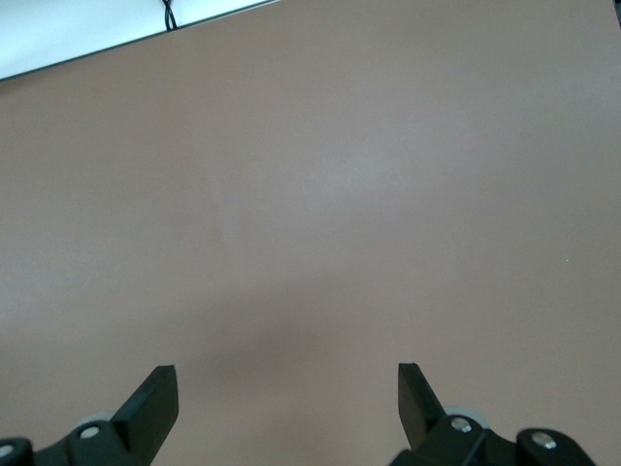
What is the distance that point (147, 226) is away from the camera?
0.66 m

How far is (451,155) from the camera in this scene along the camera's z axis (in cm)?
65.5

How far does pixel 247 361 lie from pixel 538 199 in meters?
0.59

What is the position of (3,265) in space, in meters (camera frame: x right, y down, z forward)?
(-0.556, 0.056, 0.668)

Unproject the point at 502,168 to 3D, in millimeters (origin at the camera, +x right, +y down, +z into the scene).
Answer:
(332, -116, 656)

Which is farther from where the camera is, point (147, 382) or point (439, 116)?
point (439, 116)

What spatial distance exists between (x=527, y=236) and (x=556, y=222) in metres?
0.06

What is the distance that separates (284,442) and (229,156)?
0.53m

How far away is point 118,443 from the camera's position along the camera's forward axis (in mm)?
101

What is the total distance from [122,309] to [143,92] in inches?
15.17

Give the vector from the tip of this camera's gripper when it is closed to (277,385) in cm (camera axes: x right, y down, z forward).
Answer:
(-5.4, 21.4, 51.4)

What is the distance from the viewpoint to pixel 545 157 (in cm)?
65.4

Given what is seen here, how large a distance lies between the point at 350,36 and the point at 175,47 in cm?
30.6

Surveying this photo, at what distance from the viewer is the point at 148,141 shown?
0.66 meters

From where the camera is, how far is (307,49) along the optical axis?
2.125 ft

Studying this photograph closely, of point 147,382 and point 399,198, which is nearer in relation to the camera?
point 147,382

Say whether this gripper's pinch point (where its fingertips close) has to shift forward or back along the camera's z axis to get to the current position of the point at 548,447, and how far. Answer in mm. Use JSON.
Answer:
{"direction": "back", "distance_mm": 72}

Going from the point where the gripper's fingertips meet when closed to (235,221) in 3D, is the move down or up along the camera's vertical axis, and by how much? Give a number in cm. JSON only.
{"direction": "up", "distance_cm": 8.2}

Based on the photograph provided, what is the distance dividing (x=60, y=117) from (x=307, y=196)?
0.46 metres

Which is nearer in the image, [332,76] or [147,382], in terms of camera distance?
[147,382]

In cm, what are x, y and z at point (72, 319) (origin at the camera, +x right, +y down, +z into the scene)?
(-43.5, 15.4, 67.2)

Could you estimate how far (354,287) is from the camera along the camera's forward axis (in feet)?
2.19

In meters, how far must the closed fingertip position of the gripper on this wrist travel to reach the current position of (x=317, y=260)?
0.50

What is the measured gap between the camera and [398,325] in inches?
26.40

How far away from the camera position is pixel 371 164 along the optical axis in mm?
658
